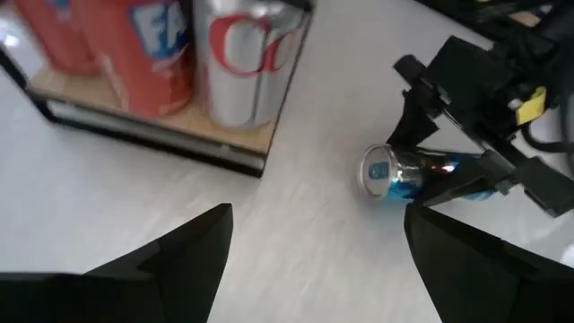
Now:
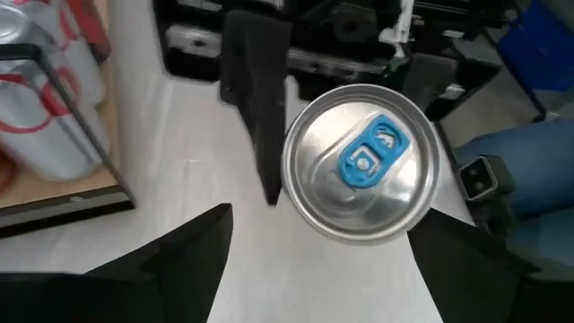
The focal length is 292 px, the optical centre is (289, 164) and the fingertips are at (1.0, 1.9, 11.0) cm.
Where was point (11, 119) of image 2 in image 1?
[229, 55]
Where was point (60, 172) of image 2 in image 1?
[225, 117]
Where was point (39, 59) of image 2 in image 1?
[304, 13]
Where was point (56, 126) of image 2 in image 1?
[254, 77]
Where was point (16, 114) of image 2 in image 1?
[236, 52]
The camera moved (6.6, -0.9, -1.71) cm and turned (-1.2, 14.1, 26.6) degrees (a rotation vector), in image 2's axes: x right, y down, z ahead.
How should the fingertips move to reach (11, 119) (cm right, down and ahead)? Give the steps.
Same point in image 1: (229, 55)
Lens distortion: small
Without the rotation = (229, 55) rotated by (1.2, -14.1, -26.6) degrees = (99, 97)
Parallax in x = 99 - 11 = 88 px
Pixels from centre = 99 - 289 = -190 px
Depth = (focal length · move right - pixels from centre · move ahead) / parallax = (292 · 6.6 - (-190) · (-1.71)) / 88 = (1927.2 - 324.9) / 88 = 1602.3 / 88 = 18.2 cm
Right of the camera ≈ -17.6 cm
Down from the camera ≈ -2.8 cm
Offset = (right, down, depth) - fingertips = (-17.6, -2.8, 18.2) - (1.0, 1.9, 11.0) = (-18.6, -4.7, 7.2) cm
Between the fingers? no
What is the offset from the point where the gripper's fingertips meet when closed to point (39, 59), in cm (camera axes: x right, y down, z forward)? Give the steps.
Same point in image 1: (304, 13)
Lens distortion: small
Without the rotation = (304, 13) rotated by (1.2, -14.1, -26.6) degrees = (158, 25)
Parallax in x = 158 - 39 = 119 px
Pixels from centre = 158 - 289 = -131 px
Depth = (focal length · move right - pixels from centre · move ahead) / parallax = (292 · 6.6 - (-131) · (-1.71)) / 119 = (1927.2 - 224.01) / 119 = 1703.19 / 119 = 14.3 cm
Right of the camera ≈ -12.5 cm
Down from the camera ≈ -5.3 cm
Offset = (right, down, depth) - fingertips = (-12.5, -5.3, 14.3) - (1.0, 1.9, 11.0) = (-13.5, -7.2, 3.3) cm
Between the fingers? no
